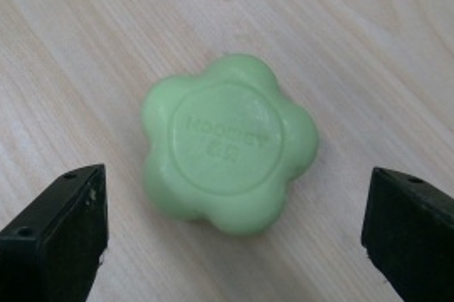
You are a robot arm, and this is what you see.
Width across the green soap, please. 57 mm wide.
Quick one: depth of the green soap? Depth: 123 mm.
